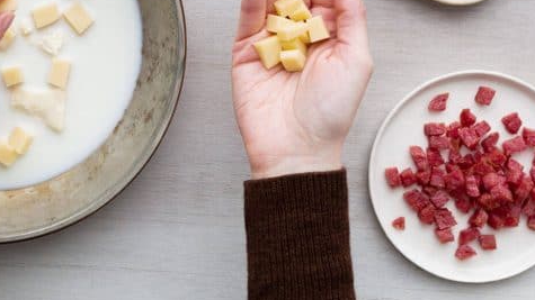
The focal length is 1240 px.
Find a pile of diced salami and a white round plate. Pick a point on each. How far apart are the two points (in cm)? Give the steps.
Pile of diced salami: at (478, 176), depth ≈ 87.3 cm
White round plate: at (508, 241), depth ≈ 88.2 cm
Difference across the image ≈ 5.3 cm
Depth difference = 88.2 - 87.3 = 0.9 cm
Distance = √(difference across the image² + depth difference²) = √(5.3² + 0.9²) = 5.4 cm
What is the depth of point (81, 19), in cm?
85.6
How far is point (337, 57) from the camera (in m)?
0.788
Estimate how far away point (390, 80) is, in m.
0.885
